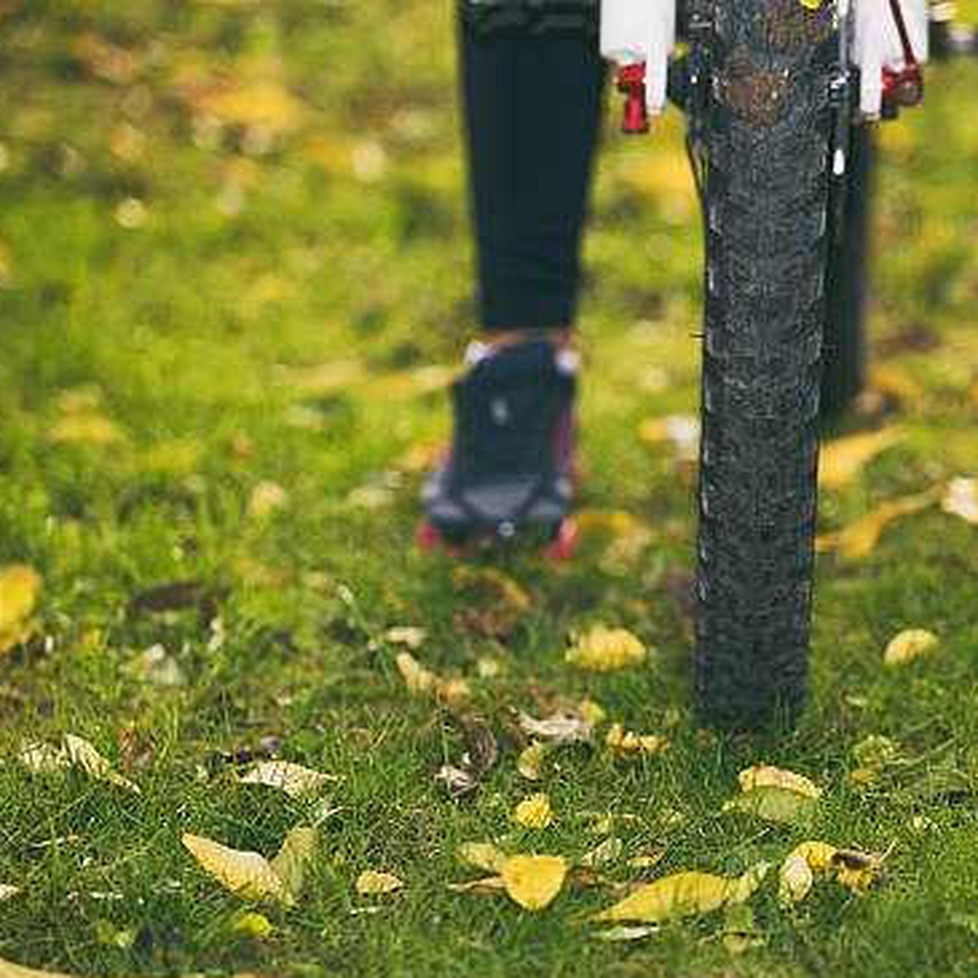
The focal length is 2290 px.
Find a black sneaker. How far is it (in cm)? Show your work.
Pixel: (507, 448)
Edge pixels: (475, 542), (542, 341)
Apparent size = √((542 − 475)² + (542 − 341)²) = 212 px
Real size ≈ 13.2 cm
Depth = focal length × real size / apparent size = 2290 × 13.2 / 212 = 142.6 cm
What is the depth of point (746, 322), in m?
1.125
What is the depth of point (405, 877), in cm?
113.5
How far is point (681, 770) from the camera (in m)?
1.205
